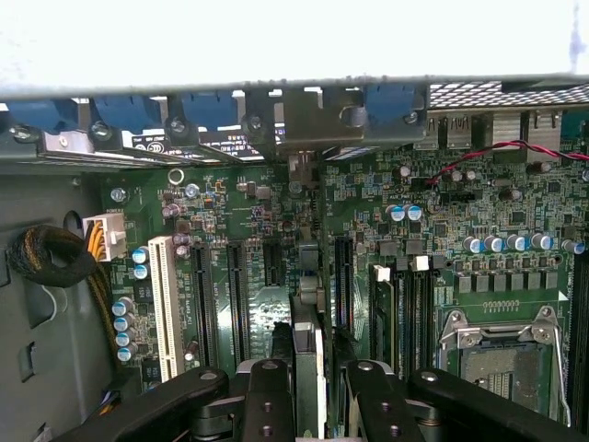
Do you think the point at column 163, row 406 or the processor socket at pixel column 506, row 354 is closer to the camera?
The point at column 163, row 406
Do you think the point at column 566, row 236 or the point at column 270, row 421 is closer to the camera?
The point at column 270, row 421
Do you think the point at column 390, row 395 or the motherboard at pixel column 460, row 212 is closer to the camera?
The point at column 390, row 395
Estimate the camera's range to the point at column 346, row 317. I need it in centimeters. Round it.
Roughly 21 cm
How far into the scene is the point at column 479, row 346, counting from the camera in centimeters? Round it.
Roughly 22 cm
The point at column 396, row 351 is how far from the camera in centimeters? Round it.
Roughly 22 cm
